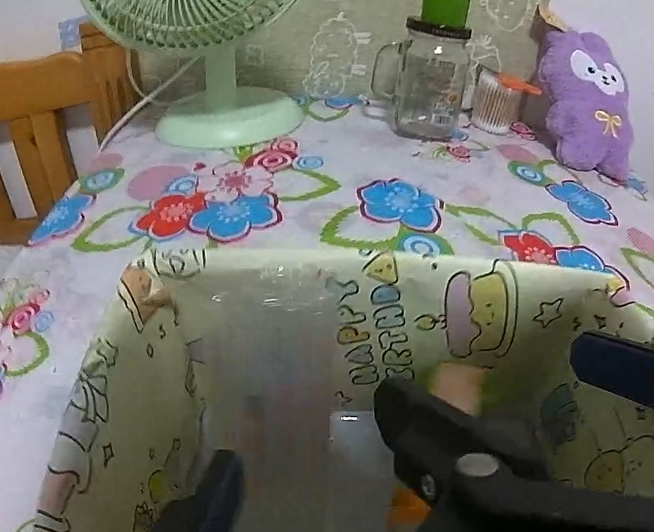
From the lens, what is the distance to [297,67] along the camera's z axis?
58.3cm

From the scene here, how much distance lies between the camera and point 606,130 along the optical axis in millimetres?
470

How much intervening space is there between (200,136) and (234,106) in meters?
0.066

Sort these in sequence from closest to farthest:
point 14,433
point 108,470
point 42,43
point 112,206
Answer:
point 108,470
point 14,433
point 112,206
point 42,43

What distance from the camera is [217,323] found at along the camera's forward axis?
0.163 metres

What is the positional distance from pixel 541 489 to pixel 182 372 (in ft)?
0.463

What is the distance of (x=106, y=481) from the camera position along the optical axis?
103mm

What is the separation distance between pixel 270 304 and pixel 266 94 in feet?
1.458

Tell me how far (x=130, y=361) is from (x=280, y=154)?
1.149ft

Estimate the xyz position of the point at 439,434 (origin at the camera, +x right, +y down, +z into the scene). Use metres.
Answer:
(0.024, 0.035, 0.086)

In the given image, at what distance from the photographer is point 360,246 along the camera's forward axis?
0.327 metres

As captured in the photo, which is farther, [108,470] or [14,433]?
[14,433]

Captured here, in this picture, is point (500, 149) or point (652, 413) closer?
point (652, 413)

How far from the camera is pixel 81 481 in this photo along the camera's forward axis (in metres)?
0.093

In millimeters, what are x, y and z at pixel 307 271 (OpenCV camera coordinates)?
(-7, 2, 154)

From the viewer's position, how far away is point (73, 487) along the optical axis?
0.089 meters

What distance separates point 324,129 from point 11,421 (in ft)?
1.411

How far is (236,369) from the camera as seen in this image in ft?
0.563

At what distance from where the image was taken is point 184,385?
0.551 ft

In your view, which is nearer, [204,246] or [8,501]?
[8,501]

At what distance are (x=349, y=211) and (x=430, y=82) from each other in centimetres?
20.7

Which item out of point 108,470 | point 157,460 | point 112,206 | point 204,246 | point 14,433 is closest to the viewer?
point 108,470

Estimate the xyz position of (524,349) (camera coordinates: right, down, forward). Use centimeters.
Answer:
(8.5, 3.4, 17.6)
